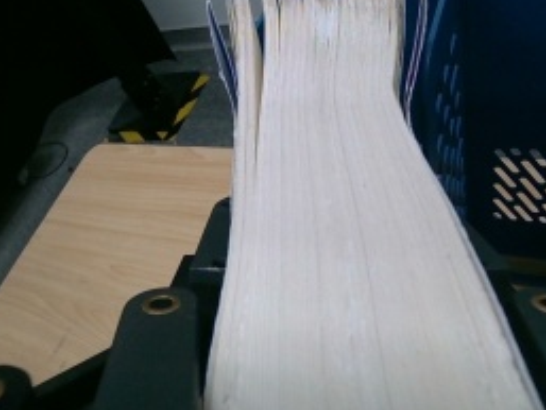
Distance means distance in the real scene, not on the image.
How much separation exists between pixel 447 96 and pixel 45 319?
1.674 ft

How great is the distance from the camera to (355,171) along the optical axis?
0.093 m

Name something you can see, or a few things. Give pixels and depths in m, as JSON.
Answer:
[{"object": "tan table", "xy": [103, 238], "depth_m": 0.581}]

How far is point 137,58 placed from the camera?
1.605 metres

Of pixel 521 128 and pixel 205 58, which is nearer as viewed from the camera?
pixel 521 128

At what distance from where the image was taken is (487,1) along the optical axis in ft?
0.694

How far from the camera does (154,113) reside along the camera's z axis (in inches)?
67.90

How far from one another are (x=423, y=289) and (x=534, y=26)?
0.654ft

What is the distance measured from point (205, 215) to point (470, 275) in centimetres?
47.8

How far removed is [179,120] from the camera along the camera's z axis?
5.480ft

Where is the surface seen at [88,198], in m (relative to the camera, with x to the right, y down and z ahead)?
(-0.251, -0.009, 0.636)

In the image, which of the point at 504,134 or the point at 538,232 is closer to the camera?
the point at 504,134

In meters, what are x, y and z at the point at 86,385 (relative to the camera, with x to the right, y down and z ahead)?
(-0.027, 0.026, 0.069)

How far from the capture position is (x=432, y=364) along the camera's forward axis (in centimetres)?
6.4

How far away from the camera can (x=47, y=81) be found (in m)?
1.634

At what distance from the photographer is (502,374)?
0.061 m

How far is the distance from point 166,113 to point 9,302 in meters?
1.216
